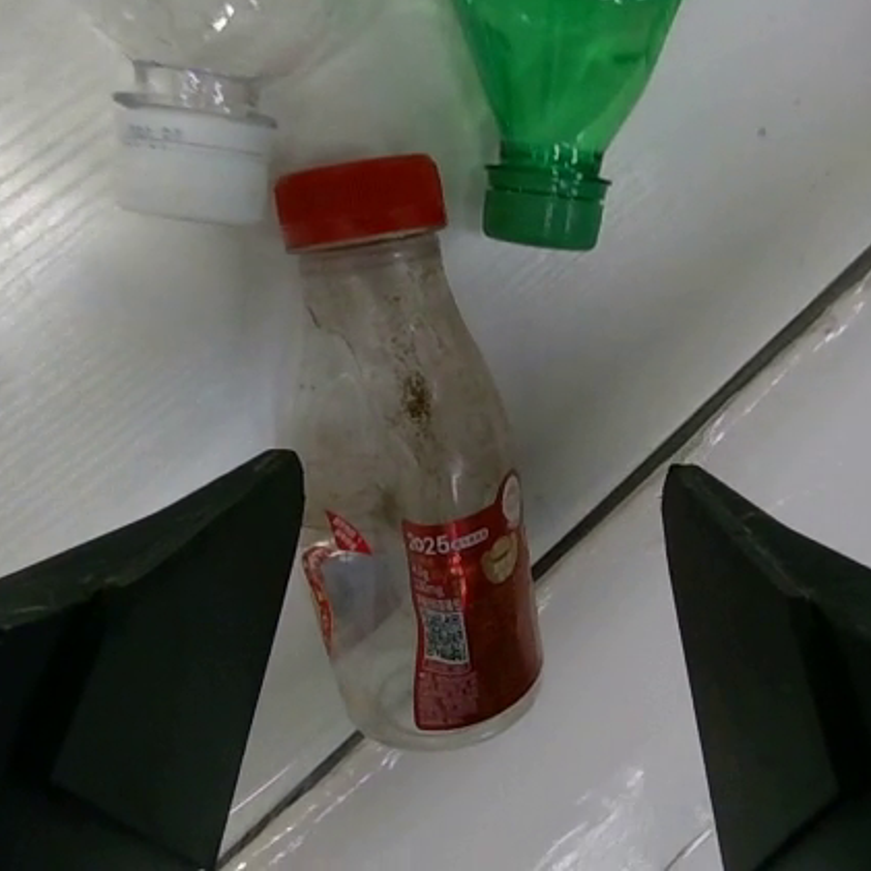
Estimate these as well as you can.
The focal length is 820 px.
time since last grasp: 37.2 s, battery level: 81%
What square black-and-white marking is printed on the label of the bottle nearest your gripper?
The label has a QR code printed on it.
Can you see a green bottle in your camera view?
Yes, part of a green bottle is visible at the top of the view.
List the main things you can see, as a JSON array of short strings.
["clear bottle with red cap", "clear bottle with white cap", "green bottle with green cap", "black gripper fingers", "white surface with a dark seam"]
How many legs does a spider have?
Eight legs
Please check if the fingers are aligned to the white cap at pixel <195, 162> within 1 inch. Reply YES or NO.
NO
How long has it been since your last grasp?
It has been 37.2 seconds since my last grasp.
